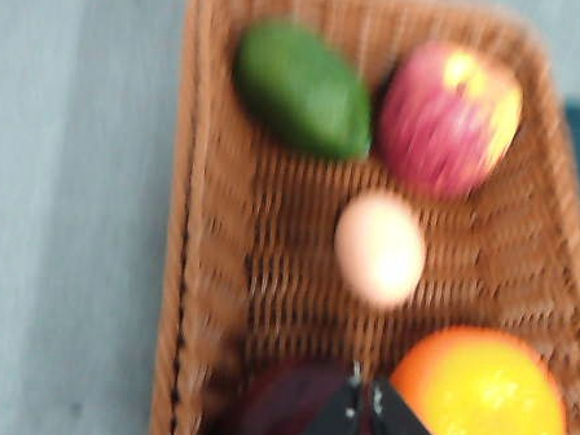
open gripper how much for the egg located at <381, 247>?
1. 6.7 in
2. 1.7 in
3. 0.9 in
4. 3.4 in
2. 1.7 in
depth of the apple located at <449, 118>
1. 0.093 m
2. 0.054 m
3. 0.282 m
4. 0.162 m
3. 0.282 m
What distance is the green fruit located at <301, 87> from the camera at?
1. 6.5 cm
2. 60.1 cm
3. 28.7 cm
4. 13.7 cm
3. 28.7 cm
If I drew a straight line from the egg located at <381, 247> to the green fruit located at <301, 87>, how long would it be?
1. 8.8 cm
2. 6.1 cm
1. 8.8 cm
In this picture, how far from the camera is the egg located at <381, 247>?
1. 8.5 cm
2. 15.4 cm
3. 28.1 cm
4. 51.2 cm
3. 28.1 cm
